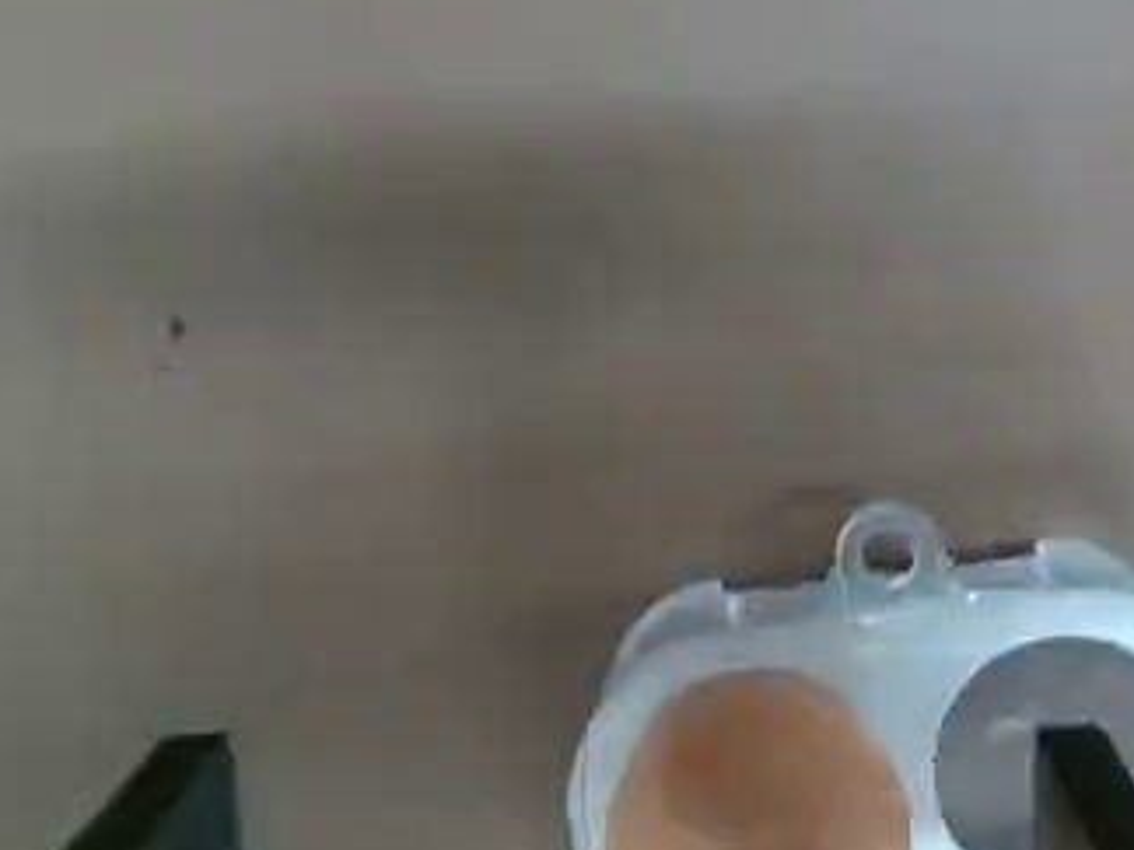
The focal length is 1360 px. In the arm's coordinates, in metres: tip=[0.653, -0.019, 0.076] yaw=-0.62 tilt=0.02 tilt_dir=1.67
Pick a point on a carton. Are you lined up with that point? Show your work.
Carton: pixel (957, 620)
Spot straight below the gripper: (679, 545)
Offset right in the image ≈ 0.043 m
Offset up in the image ≈ -0.004 m
Image right, in the arm's axes = (cos(yaw), sin(yaw)) = (cos(-0.62), sin(-0.62)) = (0.814, -0.581)
Image up, in the arm's axes = (-sin(yaw), cos(yaw)) = (0.581, 0.814)
Move = offset right × image right + offset up × image up = 0.043 × (0.814, -0.581) + (-0.004) × (0.581, 0.814) = (0.033, -0.028) m
Target = tip + move = (0.653, -0.019) + (0.033, -0.028) = (0.686, -0.047) m
Length of the move = √(0.033² + (-0.028)²) = 0.043 m
Lined up (within 0.02 m)? 0.043 ≥ 0.02, so no
